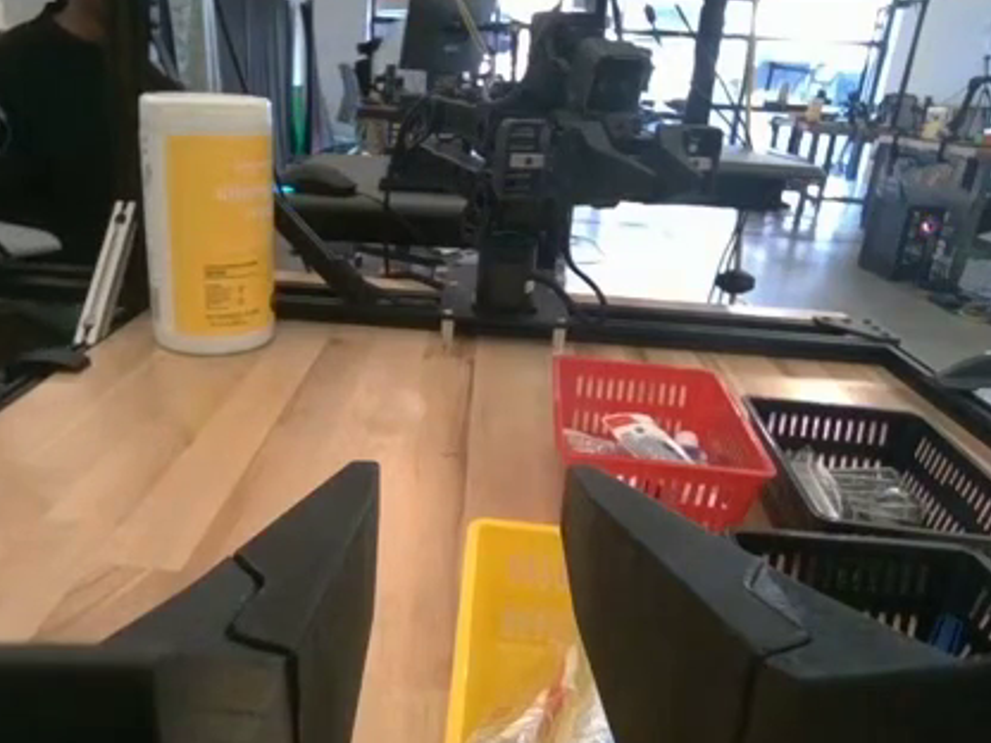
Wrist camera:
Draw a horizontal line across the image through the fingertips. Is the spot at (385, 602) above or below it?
below
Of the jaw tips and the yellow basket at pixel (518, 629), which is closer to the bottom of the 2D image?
the yellow basket at pixel (518, 629)
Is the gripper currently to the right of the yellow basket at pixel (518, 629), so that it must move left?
no
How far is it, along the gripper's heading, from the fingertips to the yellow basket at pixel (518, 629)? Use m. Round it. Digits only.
0.18
